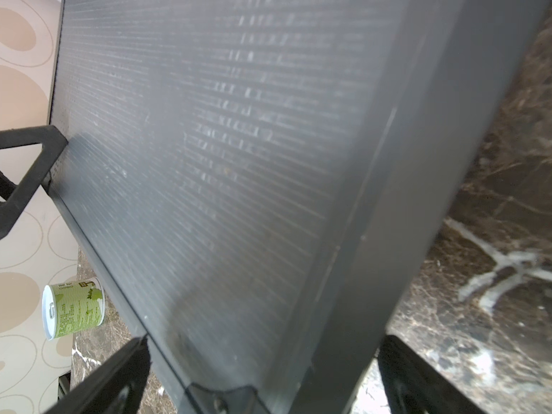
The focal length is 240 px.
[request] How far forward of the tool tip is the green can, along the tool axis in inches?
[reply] The green can is 7.8 inches ahead.
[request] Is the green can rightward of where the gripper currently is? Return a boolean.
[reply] False
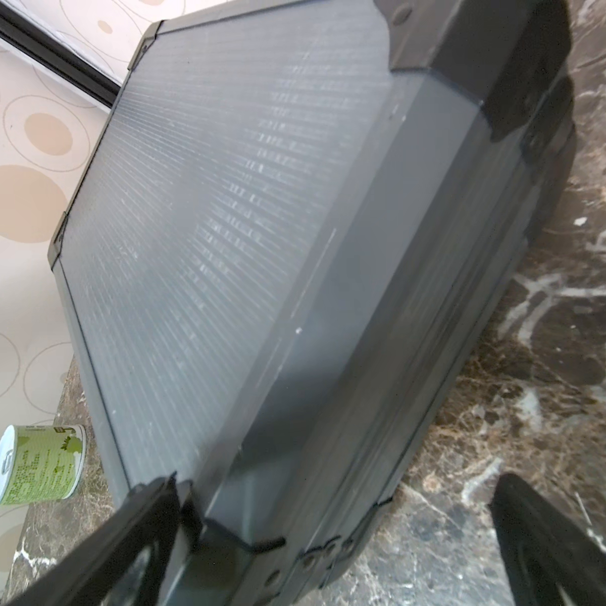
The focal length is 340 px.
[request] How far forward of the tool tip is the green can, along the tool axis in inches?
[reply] The green can is 7.3 inches ahead.
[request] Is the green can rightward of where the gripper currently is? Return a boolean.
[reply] False
